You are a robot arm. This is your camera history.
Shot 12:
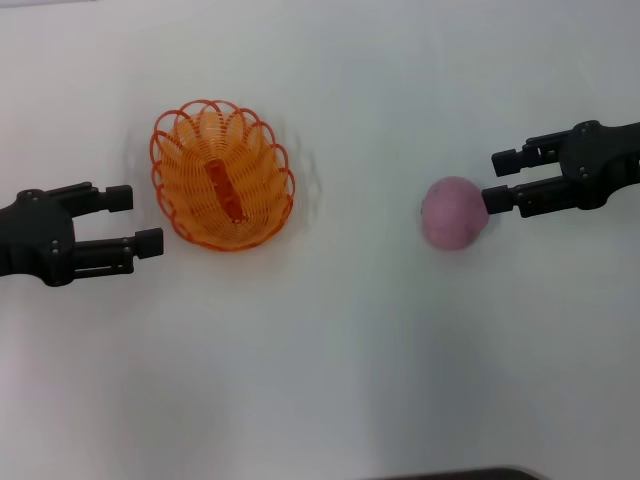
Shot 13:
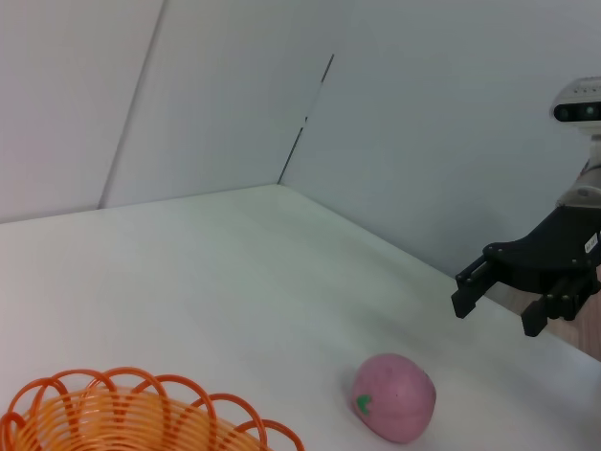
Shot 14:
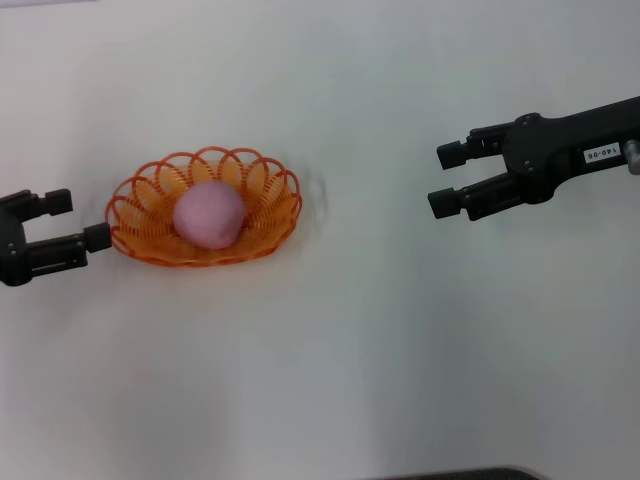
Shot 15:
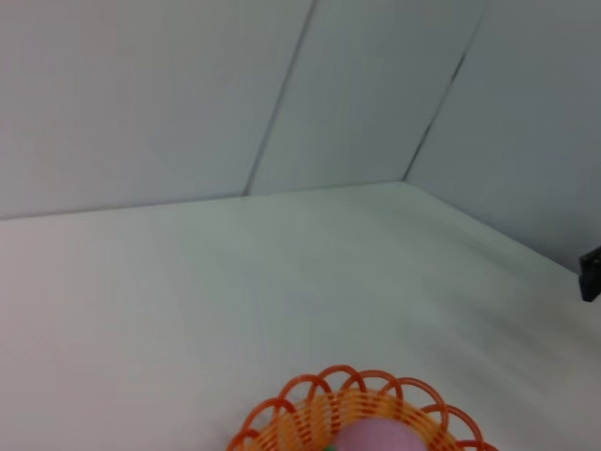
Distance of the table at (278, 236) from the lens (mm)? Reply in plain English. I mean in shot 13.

It's 715 mm away.

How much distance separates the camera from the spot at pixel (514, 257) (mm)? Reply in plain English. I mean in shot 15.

The depth is 795 mm.

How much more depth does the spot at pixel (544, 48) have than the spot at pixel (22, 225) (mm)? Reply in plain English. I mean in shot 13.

Approximately 244 mm.

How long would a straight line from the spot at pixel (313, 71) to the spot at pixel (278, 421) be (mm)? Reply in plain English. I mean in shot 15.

Best guess: 409 mm.

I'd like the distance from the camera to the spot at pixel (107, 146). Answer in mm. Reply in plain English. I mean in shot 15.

Around 471 mm.

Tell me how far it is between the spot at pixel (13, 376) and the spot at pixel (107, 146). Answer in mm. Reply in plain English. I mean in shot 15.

Close to 219 mm.

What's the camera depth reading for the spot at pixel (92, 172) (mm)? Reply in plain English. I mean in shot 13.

That's 547 mm.

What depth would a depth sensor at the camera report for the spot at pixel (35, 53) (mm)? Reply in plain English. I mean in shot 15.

387 mm.

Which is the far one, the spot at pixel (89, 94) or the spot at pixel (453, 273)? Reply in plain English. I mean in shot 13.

The spot at pixel (453, 273) is more distant.

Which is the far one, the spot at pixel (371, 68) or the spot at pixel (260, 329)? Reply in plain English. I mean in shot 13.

I'd go with the spot at pixel (371, 68).

